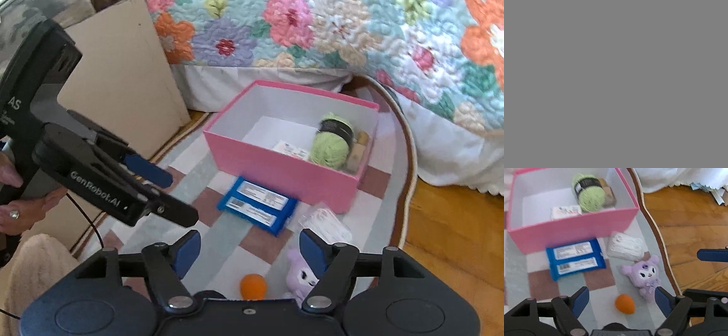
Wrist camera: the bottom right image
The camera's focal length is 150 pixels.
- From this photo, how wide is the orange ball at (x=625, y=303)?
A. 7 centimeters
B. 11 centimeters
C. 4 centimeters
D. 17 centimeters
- C
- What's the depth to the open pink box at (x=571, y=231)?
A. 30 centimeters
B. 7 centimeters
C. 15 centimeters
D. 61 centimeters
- A
